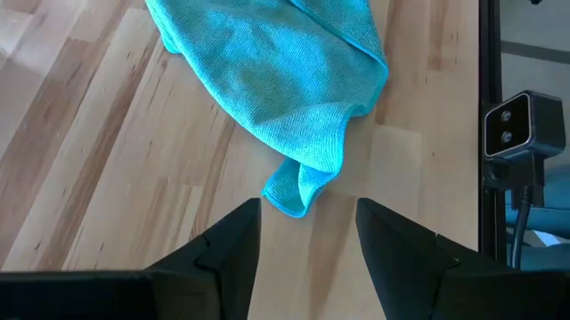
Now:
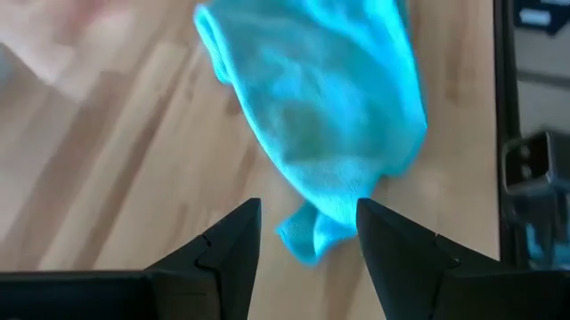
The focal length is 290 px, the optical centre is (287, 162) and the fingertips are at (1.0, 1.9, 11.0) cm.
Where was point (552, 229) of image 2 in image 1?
[529, 192]
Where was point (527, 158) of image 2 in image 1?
[507, 121]
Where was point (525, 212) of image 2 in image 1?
[504, 175]
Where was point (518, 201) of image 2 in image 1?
[498, 164]
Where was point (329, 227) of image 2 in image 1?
[312, 176]
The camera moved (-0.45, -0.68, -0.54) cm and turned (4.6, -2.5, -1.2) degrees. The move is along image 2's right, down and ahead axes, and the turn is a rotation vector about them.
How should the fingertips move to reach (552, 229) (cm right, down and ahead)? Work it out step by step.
In image 1: (529, 192)
Lens distortion: small
With the camera's turn undone = (529, 192) rotated by (-4.6, 2.5, 1.2) degrees = (554, 223)
Disparity in y = 223 − 229 = -6 px, too small to triangulate
Depth by eye ≈ 20.4 cm
Right of the camera ≈ 19.0 cm
Down from the camera ≈ 4.8 cm
From the fingertips = (right, down, depth) − fingertips = (19.0, 4.8, 20.4) − (1.0, 1.9, 11.0) = (18.0, 2.9, 9.4) cm
Between the fingers? no
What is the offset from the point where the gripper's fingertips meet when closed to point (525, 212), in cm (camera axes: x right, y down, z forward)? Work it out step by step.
In image 1: (504, 175)
Lens distortion: small
With the camera's turn undone = (504, 175) rotated by (-4.6, 2.5, 1.2) degrees = (526, 204)
Disparity in y = 204 − 212 = -8 px, too small to triangulate
Depth by eye ≈ 23.4 cm
Right of the camera ≈ 19.5 cm
Down from the camera ≈ 4.1 cm
From the fingertips = (right, down, depth) − fingertips = (19.5, 4.1, 23.4) − (1.0, 1.9, 11.0) = (18.5, 2.2, 12.4) cm
Between the fingers? no
